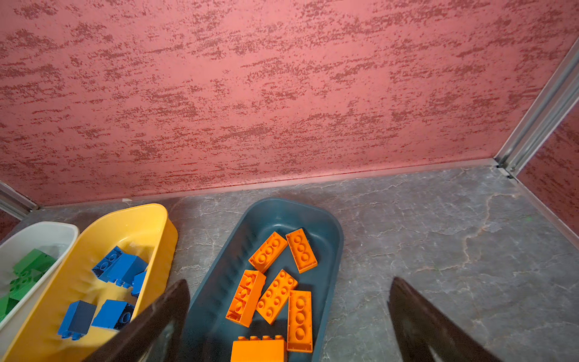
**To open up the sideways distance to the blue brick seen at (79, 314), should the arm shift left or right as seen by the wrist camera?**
right

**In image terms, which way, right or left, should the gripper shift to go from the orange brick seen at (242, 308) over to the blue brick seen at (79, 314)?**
left

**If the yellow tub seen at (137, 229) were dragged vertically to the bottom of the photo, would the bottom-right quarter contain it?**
no

